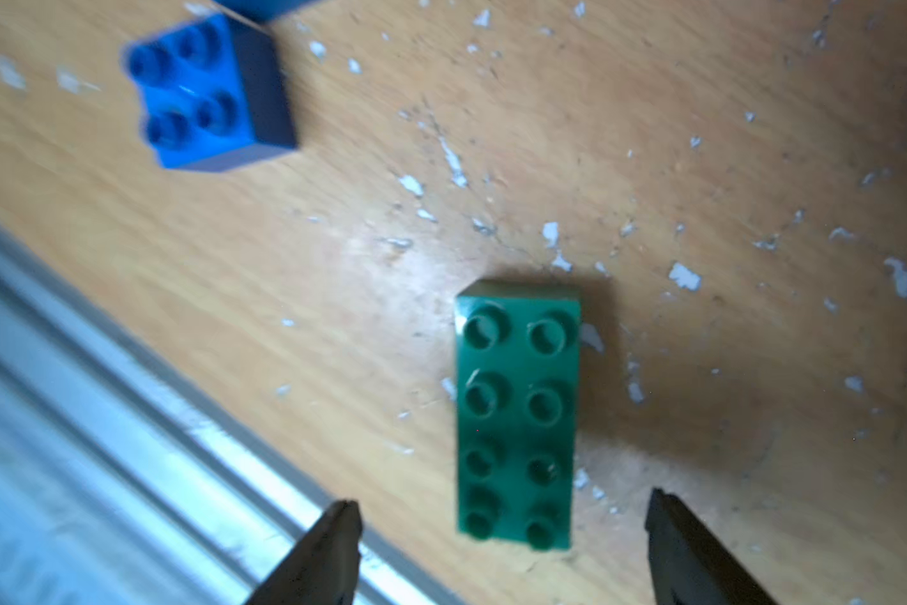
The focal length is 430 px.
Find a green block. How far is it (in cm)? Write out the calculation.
Location: (517, 324)
Edges: (457, 413), (575, 417)
Size in the image = √((575 − 457)² + (417 − 413)²) = 118 px
Real size ≈ 2.9 cm
Depth = focal length × real size / size in the image = 430 × 2.9 / 118 = 10.6 cm
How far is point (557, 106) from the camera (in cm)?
11.4
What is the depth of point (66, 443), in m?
0.166
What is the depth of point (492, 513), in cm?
11.0
